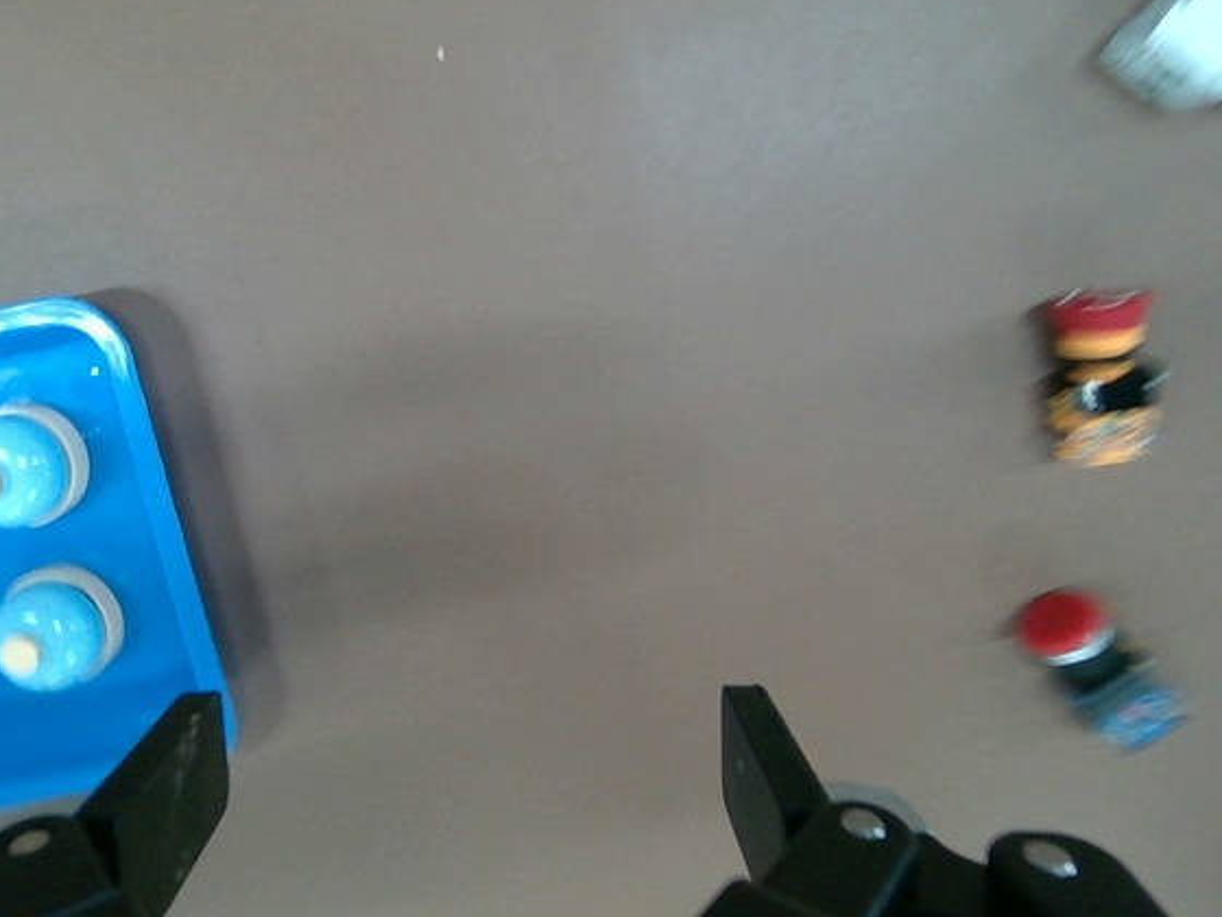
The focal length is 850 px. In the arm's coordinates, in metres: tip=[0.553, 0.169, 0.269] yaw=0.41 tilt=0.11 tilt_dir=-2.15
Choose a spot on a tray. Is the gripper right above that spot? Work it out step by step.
Tray: at (153, 525)
Spot straight below the gripper: (550, 421)
Offset right in the image ≈ -0.196 m
Offset up in the image ≈ -0.047 m
Image right, in the arm's axes = (cos(yaw), sin(yaw)) = (cos(0.41), sin(0.41)) = (0.917, 0.399)
Image up, in the arm's axes = (-sin(yaw), cos(yaw)) = (-0.399, 0.917)
Move = offset right * image right + offset up * image up = -0.196 * (0.917, 0.399) + (-0.047) * (-0.399, 0.917) = (-0.161, -0.121) m
New position = tip + move = (0.553, 0.169) + (-0.161, -0.121) = (0.392, 0.048) m
Length of the move = sqrt((-0.161)^2 + (-0.121)^2) = 0.201 m
Lined up (within 0.02 m)? 0.201 >= 0.02, so no
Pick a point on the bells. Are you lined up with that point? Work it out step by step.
Bells: at (16, 466)
Spot straight below the gripper: (550, 421)
Offset right in the image ≈ -0.261 m
Offset up in the image ≈ -0.016 m
Image right, in the arm's axes = (cos(yaw), sin(yaw)) = (cos(0.41), sin(0.41)) = (0.917, 0.399)
Image up, in the arm's axes = (-sin(yaw), cos(yaw)) = (-0.399, 0.917)
Move = offset right * image right + offset up * image up = -0.261 * (0.917, 0.399) + (-0.016) * (-0.399, 0.917) = (-0.233, -0.119) m
New position = tip + move = (0.553, 0.169) + (-0.233, -0.119) = (0.320, 0.050) m
Length of the move = sqrt((-0.233)^2 + (-0.119)^2) = 0.262 m
Lined up (within 0.02 m)? 0.262 >= 0.02, so no
